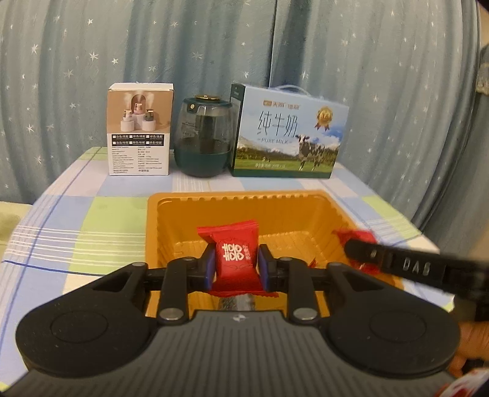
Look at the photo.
Is the cow seen at 304,146 or the dark green jar-shaped humidifier seen at 204,131 the nearer one? Tell me briefly. Closer: the dark green jar-shaped humidifier
wondering how long the dark green jar-shaped humidifier seen at 204,131 is
Tell me briefly. Estimated 0.172m.
How broad is the dark green jar-shaped humidifier seen at 204,131? Tell me briefly. About 0.118m.
If I'm looking through this camera, how far away is the orange tray seen at 298,222? Answer in a sentence. It's 0.358m away.
